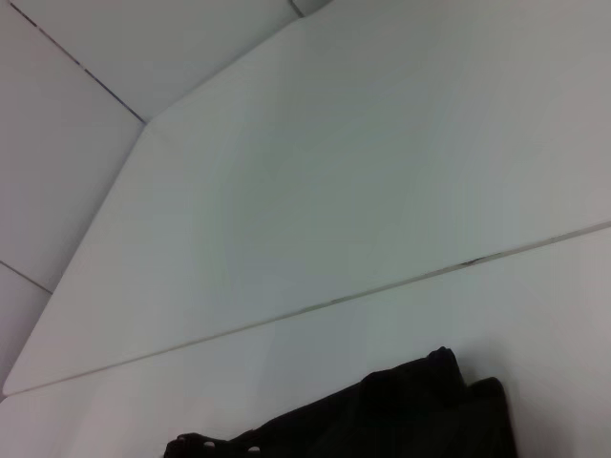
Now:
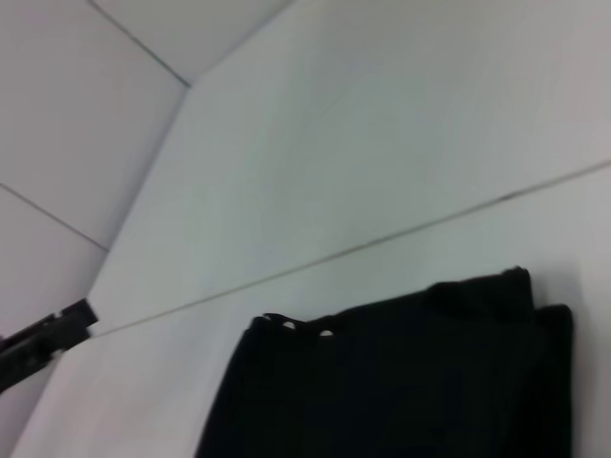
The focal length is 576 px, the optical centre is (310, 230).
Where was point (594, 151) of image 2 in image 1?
[545, 225]
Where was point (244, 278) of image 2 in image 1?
[193, 333]
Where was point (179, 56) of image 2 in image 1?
[136, 94]
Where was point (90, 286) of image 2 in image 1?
[30, 331]
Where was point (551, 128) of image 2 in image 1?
[503, 198]
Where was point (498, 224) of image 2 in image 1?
[452, 294]
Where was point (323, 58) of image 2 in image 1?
[281, 107]
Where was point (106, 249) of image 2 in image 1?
[49, 292]
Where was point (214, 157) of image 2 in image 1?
[167, 201]
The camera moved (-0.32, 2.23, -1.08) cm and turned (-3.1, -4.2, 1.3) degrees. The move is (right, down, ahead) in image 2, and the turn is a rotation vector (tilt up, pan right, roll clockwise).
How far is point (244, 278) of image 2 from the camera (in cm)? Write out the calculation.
Match in image 1: (193, 333)
Lens distortion: small
Without the rotation = (193, 333) rotated by (3.1, 4.2, -1.3) degrees = (239, 302)
Disparity in y = 302 − 278 = 24 px
Pixels from centre = 302 − 230 = 72 px
Depth = (focal length × move down − pixels from centre × move ahead) ÷ disparity = (576 × 2.23 − 72 × (-1.08)) ÷ 24 = (1284.48 − (-77.76)) ÷ 24 = 1362.24 ÷ 24 = 56.8 cm
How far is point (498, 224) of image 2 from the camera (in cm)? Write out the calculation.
Match in image 1: (452, 294)
Lens distortion: small
Without the rotation = (452, 294) rotated by (3.1, 4.2, -1.3) degrees = (498, 260)
Disparity in y = 260 − 224 = 36 px
Pixels from centre = 260 − 230 = 30 px
Depth = (focal length × move down − pixels from centre × move ahead) ÷ disparity = (576 × 2.23 − 30 × (-1.08)) ÷ 36 = (1284.48 − (-32.4)) ÷ 36 = 1316.88 ÷ 36 = 36.6 cm
